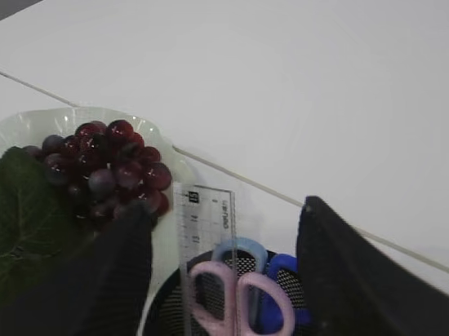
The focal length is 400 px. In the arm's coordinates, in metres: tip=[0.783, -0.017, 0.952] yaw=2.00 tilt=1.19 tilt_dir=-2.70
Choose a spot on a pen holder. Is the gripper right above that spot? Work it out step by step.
Pen holder: at (171, 307)
Spot straight below the gripper: (224, 303)
Gap right in the image ≈ -0.024 m
Gap up in the image ≈ 0.002 m
Image right, in the arm's axes = (cos(yaw), sin(yaw)) = (cos(2.00), sin(2.00)) = (-0.416, 0.909)
Image up, in the arm's axes = (-sin(yaw), cos(yaw)) = (-0.909, -0.416)
Move = gap right * image right + gap up * image up = -0.024 * (-0.416, 0.909) + 0.002 * (-0.909, -0.416) = (0.008, -0.023) m
Target = tip + move = (0.783, -0.017) + (0.008, -0.023) = (0.791, -0.040) m
Length of the move = sqrt(0.008^2 + (-0.023)^2) = 0.024 m
Lined up (within 0.02 m)? 0.024 >= 0.02, so no
